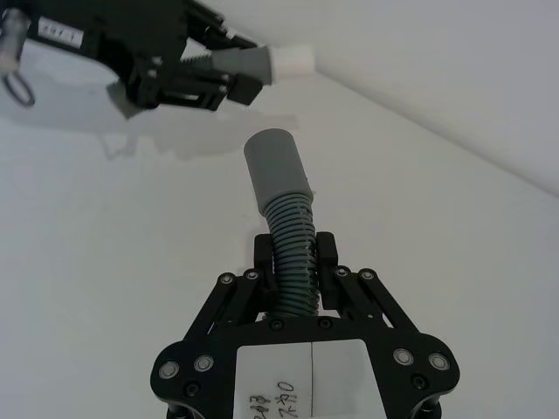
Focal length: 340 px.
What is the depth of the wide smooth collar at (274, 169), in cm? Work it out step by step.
True span ~ 2.6 cm
Opposite edges: (251, 177), (301, 161)
Apparent span = sqrt((301 - 251)**2 + (177 - 161)**2) = 52 px
Distance = focal length * true span / apparent span = 340 * 2.6 / 52 = 17.0 cm
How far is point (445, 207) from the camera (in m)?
0.253
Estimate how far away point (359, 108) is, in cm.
31.5
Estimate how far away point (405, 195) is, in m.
0.258
